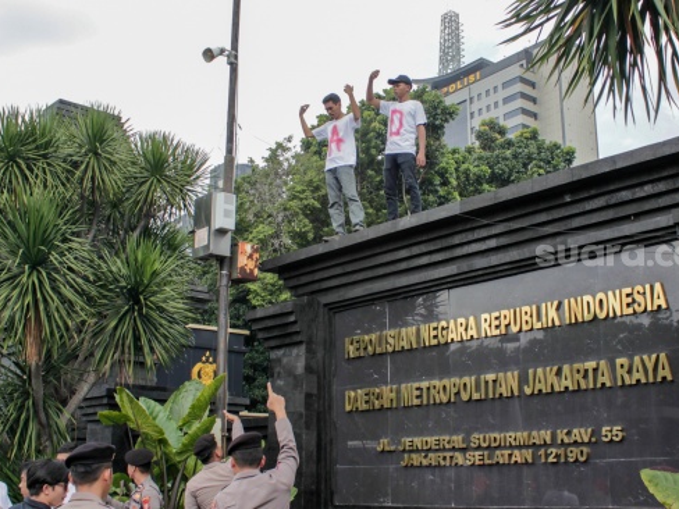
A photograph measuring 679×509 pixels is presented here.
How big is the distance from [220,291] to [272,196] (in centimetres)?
1691

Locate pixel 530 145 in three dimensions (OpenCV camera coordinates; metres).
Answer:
(7.20, -4.12, 34.17)

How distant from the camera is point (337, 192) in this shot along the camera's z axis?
10319 mm

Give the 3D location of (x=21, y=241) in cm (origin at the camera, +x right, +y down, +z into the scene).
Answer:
(-431, -18, 1202)

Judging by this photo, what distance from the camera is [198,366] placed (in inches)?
655

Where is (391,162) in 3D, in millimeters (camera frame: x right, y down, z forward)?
(566, -1006, 9794)

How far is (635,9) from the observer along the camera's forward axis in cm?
621

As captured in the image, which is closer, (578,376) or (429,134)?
(578,376)

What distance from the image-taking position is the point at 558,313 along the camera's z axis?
7.53 metres

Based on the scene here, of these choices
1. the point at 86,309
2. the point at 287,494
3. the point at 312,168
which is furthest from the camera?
the point at 312,168

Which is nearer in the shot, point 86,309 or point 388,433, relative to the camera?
point 388,433

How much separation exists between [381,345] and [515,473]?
202 centimetres

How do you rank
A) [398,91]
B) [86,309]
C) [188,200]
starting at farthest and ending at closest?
[188,200], [86,309], [398,91]

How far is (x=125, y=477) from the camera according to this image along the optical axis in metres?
10.8

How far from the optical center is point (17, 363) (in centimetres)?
1269

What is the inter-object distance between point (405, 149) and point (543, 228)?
2.36 metres

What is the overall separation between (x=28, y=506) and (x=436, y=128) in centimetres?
2464

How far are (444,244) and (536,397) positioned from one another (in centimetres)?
176

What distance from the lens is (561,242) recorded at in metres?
7.62

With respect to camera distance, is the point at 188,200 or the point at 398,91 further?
the point at 188,200

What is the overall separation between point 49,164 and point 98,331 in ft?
8.91

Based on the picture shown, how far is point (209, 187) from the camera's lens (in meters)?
14.8

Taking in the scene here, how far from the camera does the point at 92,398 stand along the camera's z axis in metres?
14.2
